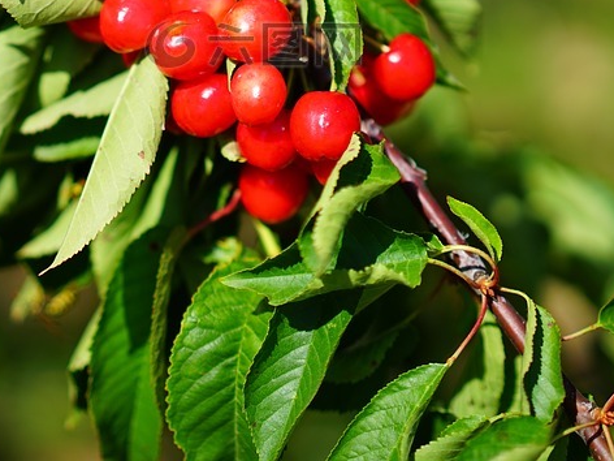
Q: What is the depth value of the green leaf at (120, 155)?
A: I'd say 361 mm.
